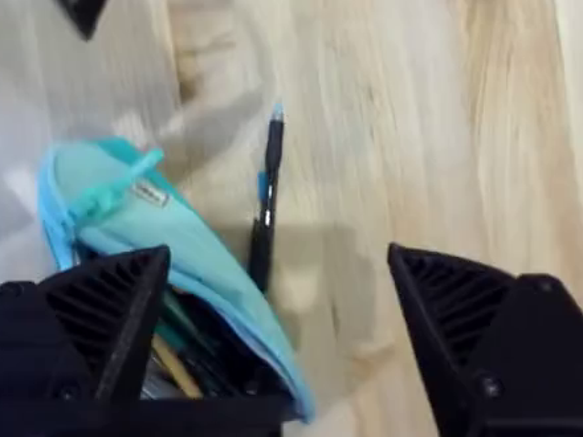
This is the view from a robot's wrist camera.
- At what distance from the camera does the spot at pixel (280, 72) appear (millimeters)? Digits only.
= 367
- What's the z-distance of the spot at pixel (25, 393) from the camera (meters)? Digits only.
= 0.126
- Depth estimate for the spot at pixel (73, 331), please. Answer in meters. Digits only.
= 0.158
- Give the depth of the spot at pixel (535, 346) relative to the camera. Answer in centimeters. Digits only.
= 14.2
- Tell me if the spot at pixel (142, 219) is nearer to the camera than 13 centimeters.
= no
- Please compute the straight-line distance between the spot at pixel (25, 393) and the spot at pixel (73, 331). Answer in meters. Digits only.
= 0.034
